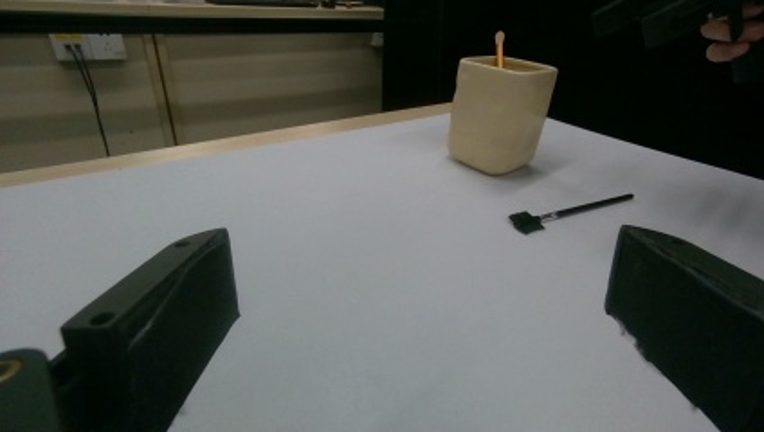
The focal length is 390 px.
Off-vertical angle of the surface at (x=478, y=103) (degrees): 1
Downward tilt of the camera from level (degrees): 31
